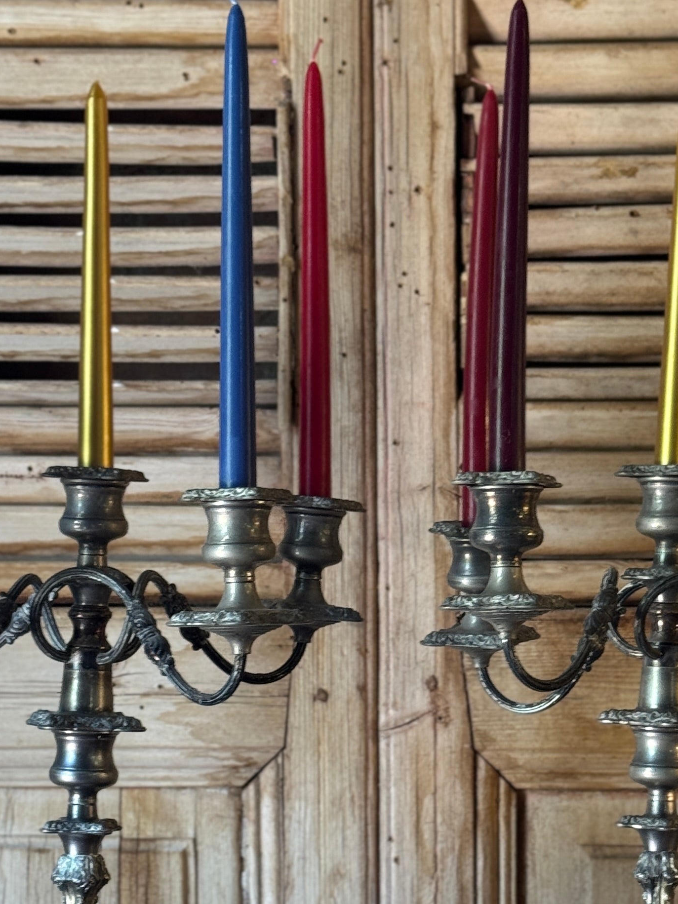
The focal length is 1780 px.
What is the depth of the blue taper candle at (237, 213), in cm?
118.5
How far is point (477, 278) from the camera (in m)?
1.375
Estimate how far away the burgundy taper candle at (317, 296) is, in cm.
136.2
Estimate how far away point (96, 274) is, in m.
1.228
